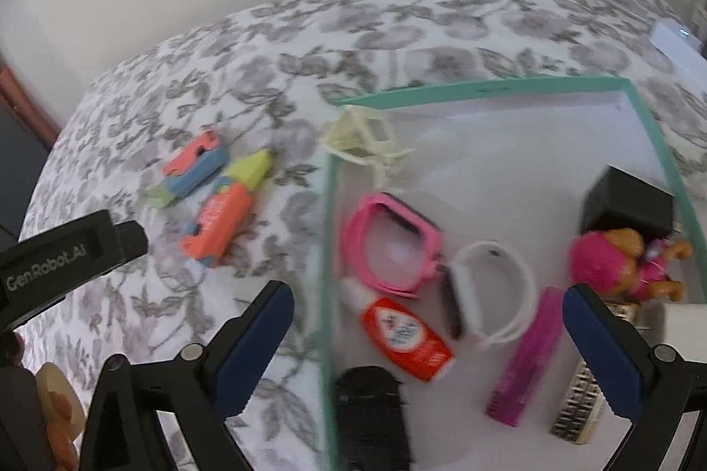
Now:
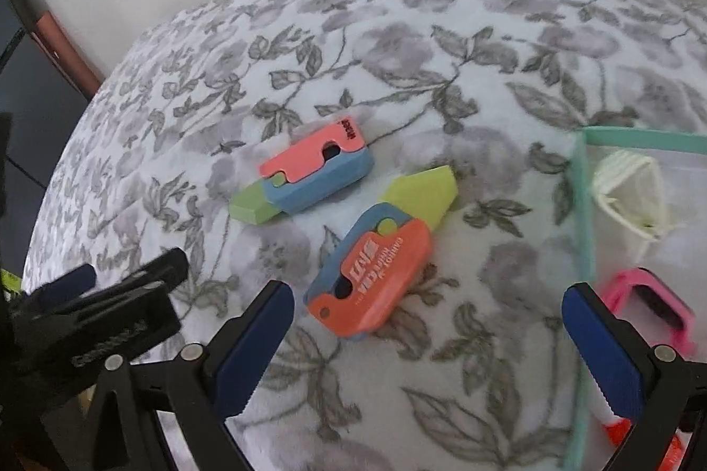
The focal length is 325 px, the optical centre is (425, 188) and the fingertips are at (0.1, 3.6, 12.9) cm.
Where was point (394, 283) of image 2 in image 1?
[225, 223]
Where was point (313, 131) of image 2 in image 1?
[196, 142]
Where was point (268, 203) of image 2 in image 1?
[167, 191]
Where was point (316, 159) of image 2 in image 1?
[191, 158]
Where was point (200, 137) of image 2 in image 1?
[133, 160]
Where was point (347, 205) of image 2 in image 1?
[211, 185]
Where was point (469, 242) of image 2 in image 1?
[276, 195]
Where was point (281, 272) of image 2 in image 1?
[176, 236]
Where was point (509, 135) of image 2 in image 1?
[311, 121]
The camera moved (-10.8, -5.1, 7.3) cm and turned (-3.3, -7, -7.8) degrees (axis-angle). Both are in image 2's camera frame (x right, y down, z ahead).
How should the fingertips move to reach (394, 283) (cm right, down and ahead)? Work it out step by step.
Same point in image 1: (225, 223)
Lens distortion: too large to triangulate
Depth ≈ 14.7 cm
Right of the camera ≈ -1.4 cm
Down from the camera ≈ 4.5 cm
From the fingertips = (right, down, depth) - fingertips = (-1.4, 4.5, 14.7) - (0.1, 3.6, 12.9) = (-1.5, 0.9, 1.8) cm
Between the fingers? no
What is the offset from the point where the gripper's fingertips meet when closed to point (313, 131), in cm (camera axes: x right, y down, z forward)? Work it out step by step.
Same point in image 1: (196, 142)
Lens distortion: too large to triangulate
Depth ≈ 21.4 cm
Right of the camera ≈ -7.8 cm
Down from the camera ≈ -4.0 cm
From the fingertips = (right, down, depth) - fingertips = (-7.8, -4.0, 21.4) - (0.1, 3.6, 12.9) = (-7.9, -7.6, 8.5) cm
Between the fingers? no
